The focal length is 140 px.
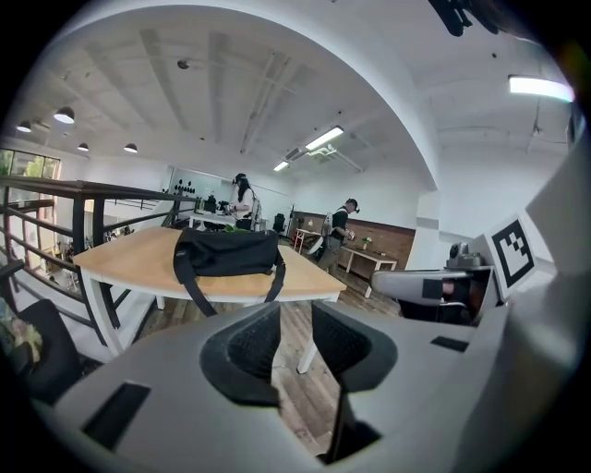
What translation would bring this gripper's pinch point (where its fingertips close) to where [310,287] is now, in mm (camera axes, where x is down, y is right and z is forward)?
(180, 56, 470)

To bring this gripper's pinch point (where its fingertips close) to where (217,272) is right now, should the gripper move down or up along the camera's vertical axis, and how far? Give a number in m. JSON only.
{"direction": "down", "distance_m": 0.090}

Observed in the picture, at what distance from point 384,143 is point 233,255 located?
362.9 centimetres

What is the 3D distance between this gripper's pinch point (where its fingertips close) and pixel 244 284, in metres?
0.435

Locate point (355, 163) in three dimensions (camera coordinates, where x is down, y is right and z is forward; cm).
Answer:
(-185.7, 156.5, 324.3)

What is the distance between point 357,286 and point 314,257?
72.96 inches

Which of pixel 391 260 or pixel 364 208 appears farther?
pixel 364 208

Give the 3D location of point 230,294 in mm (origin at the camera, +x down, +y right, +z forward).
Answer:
(201, -219, 419)

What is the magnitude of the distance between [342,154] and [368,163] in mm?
899

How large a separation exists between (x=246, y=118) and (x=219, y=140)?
2.299 metres

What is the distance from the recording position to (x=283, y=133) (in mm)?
3637

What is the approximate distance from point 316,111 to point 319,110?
0.300ft

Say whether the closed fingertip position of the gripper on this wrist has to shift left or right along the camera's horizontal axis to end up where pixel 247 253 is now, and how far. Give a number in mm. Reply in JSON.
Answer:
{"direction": "left", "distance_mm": 215}

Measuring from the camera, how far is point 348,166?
3.402 m

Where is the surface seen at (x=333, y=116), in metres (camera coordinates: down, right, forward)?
(-2.579, 0.831, 2.471)

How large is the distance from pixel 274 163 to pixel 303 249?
4.166 metres

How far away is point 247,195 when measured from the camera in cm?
215.9

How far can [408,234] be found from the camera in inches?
91.16

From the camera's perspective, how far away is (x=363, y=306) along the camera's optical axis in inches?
75.49

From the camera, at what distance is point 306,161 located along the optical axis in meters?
4.675

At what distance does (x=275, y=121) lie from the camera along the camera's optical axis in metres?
3.137

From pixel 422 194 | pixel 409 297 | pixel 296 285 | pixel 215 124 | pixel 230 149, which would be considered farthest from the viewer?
pixel 230 149

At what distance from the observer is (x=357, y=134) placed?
93.66 inches

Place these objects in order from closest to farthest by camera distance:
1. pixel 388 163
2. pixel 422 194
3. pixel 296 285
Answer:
pixel 296 285 < pixel 422 194 < pixel 388 163

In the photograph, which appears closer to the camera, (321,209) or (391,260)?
(391,260)

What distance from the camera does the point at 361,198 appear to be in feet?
11.149
